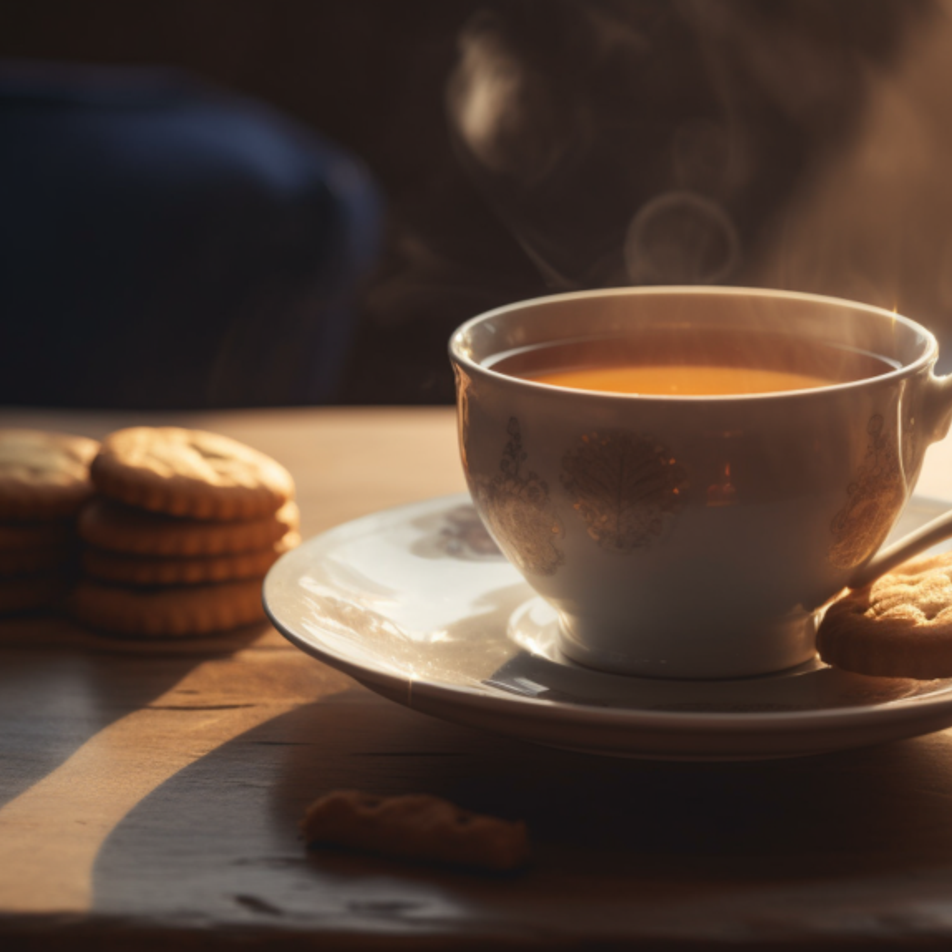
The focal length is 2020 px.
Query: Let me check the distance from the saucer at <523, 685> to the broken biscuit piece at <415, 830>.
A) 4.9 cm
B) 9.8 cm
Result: A)
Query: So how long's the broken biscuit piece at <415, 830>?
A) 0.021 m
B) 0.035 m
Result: B)
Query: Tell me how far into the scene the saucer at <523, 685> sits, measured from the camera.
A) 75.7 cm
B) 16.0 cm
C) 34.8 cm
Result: C)
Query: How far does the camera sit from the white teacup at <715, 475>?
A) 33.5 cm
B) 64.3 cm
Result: A)
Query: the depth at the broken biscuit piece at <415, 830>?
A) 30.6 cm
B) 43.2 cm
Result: A)
